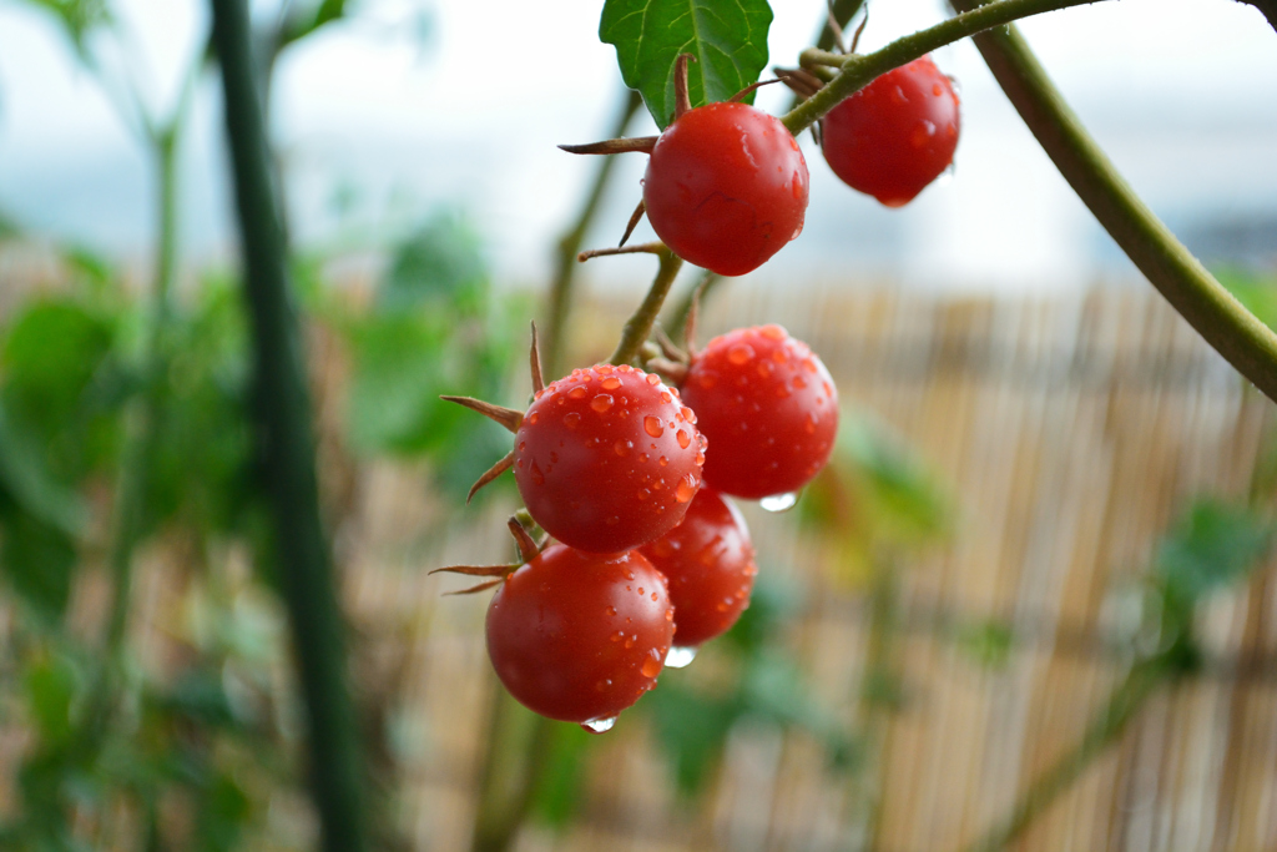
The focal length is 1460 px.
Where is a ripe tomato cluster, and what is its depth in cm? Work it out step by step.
Pixel: (696, 426)
Opposite edges: (538, 711), (910, 62)
Span in pixels = sqrt((910 - 538)**2 + (711 - 62)**2) = 748 px
Physical span ~ 10.4 cm
Distance from the camera = focal length * physical span / span in pixels = 1460 * 10.4 / 748 = 20.3 cm
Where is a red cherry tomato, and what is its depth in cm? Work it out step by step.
Pixel: (607, 459)
Opposite edges: (524, 500), (695, 416)
Span in pixels = sqrt((695 - 524)**2 + (500 - 416)**2) = 191 px
Physical span ~ 2.5 cm
Distance from the camera = focal length * physical span / span in pixels = 1460 * 2.5 / 191 = 19.1 cm
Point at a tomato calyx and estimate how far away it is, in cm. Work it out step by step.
Pixel: (501, 418)
Opposite edges: (467, 504), (535, 323)
Span in pixels = sqrt((535 - 467)**2 + (504 - 323)**2) = 193 px
Physical span ~ 2.7 cm
Distance from the camera = focal length * physical span / span in pixels = 1460 * 2.7 / 193 = 20.4 cm
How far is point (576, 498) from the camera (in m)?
0.192
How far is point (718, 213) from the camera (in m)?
0.188
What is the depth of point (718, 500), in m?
0.219
